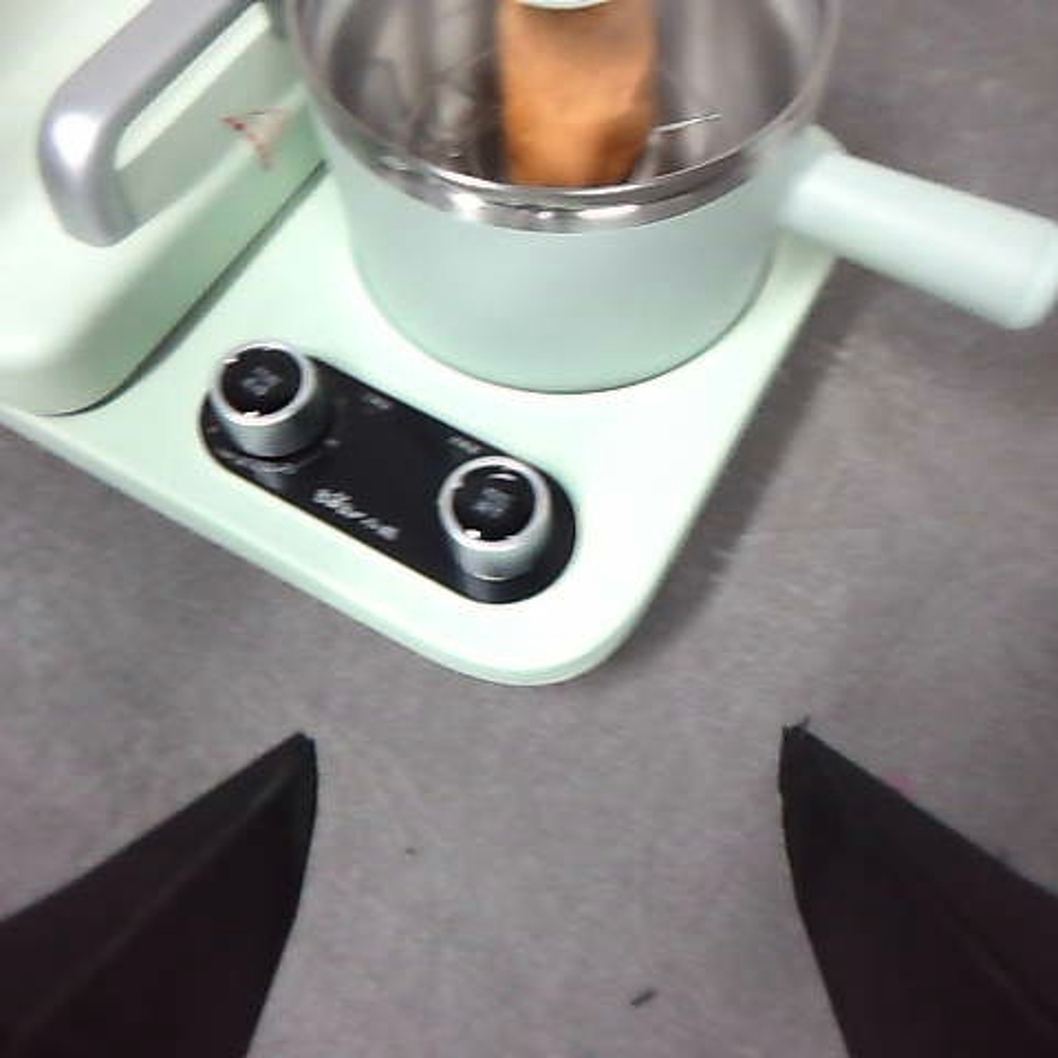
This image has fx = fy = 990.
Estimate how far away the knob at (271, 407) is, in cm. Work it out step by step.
Physical span ~ 3.7 cm
Opposite edges: (250, 344), (287, 455)
Apparent span = sqrt((287 - 250)**2 + (455 - 344)**2) = 117 px
Distance from the camera = focal length * physical span / apparent span = 990 * 3.7 / 117 = 31.3 cm
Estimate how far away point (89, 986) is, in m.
0.073
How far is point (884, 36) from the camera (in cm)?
49.2
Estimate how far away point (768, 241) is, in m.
0.315
